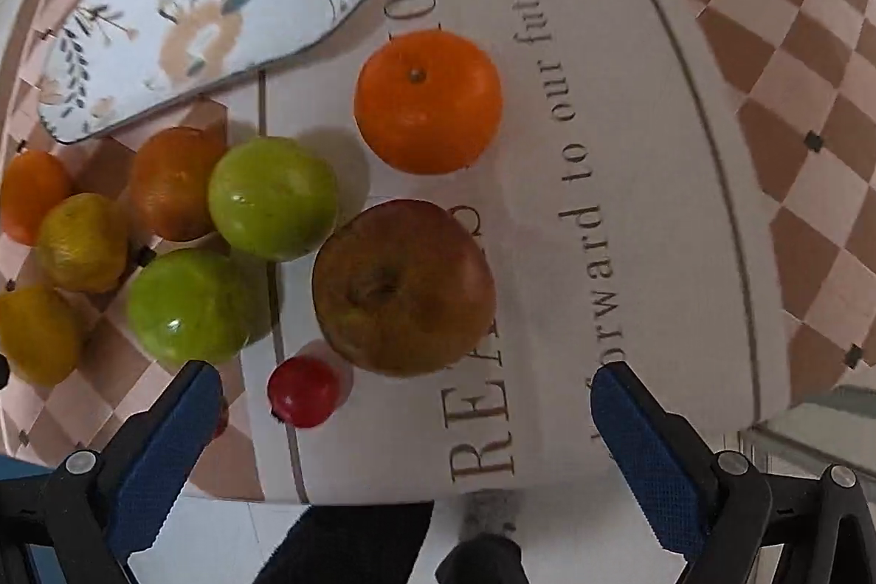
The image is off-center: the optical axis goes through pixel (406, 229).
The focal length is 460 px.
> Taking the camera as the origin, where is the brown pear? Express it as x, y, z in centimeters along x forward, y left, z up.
(14.6, 0.1, -1.4)
